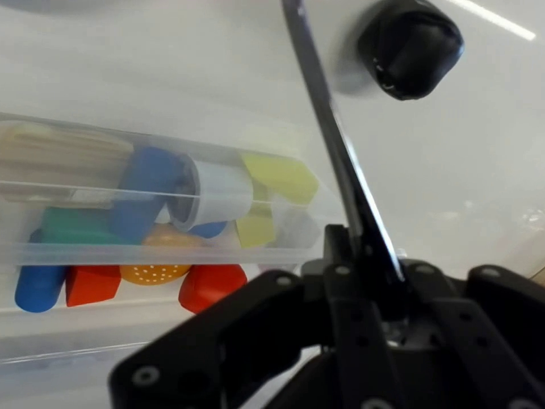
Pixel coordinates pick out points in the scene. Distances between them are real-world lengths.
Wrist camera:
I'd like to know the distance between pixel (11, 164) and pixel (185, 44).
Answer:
11.7 centimetres
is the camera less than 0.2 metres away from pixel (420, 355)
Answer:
yes
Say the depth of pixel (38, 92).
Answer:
21.9 centimetres
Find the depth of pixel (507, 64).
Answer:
32.8 centimetres
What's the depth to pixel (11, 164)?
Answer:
23.1 centimetres
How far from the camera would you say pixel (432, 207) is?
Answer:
46.8 centimetres
